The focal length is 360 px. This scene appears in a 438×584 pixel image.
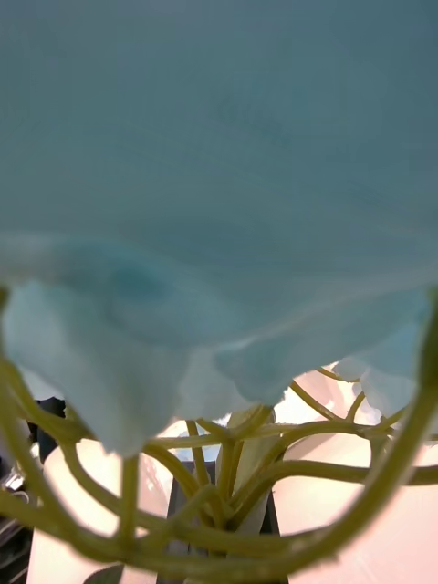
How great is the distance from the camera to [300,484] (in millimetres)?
541

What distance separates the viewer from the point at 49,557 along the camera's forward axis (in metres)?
0.590

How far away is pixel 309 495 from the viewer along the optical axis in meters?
0.520

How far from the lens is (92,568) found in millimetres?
542

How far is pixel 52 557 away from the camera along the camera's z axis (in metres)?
0.587

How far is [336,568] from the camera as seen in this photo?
1.384 ft

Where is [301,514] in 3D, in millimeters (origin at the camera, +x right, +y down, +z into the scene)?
(122, 310, 499)

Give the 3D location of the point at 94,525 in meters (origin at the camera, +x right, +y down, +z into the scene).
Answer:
(-0.210, 0.406, 0.621)

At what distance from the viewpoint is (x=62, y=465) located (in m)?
0.812

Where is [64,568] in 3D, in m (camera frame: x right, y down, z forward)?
(-0.238, 0.437, 0.563)

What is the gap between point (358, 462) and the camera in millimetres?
544

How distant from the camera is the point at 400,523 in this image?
440 mm
